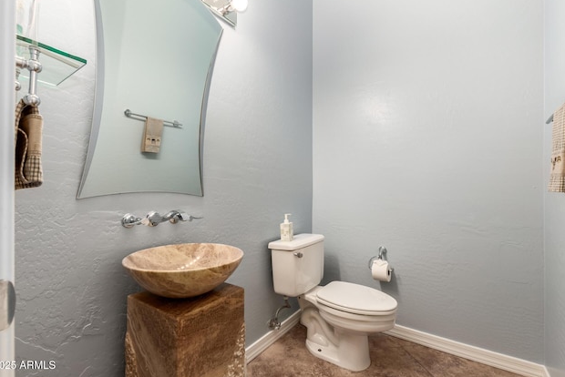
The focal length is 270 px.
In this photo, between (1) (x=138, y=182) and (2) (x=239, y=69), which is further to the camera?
(2) (x=239, y=69)

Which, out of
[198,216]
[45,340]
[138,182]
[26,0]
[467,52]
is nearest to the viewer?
[26,0]

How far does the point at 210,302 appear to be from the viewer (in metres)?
1.03

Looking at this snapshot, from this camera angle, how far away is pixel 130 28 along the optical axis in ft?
3.74

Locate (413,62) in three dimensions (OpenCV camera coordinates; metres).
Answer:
(0.92, -0.89, 1.91)

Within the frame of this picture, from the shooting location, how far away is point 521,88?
1.59m

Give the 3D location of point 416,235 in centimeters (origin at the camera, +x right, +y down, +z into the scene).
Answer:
(93, 33, 189)

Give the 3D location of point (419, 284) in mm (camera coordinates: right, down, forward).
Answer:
(945, 663, 1879)

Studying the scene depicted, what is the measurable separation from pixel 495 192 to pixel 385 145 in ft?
2.38

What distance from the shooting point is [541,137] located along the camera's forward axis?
5.03 feet

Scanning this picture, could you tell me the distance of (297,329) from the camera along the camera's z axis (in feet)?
6.87

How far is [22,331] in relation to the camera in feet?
2.87

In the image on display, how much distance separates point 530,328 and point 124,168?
2320mm

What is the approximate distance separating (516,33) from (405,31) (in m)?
0.64

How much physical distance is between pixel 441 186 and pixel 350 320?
1052mm

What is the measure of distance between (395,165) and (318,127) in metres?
0.70

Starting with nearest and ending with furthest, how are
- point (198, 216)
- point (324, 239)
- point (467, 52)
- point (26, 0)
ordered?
point (26, 0) < point (198, 216) < point (467, 52) < point (324, 239)

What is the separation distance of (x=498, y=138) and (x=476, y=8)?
0.85 m

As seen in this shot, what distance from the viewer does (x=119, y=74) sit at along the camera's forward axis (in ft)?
3.66

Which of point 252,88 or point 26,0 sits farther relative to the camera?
point 252,88

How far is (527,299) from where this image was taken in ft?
5.18

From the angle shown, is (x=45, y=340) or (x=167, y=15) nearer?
(x=45, y=340)

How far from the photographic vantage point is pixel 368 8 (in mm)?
2101
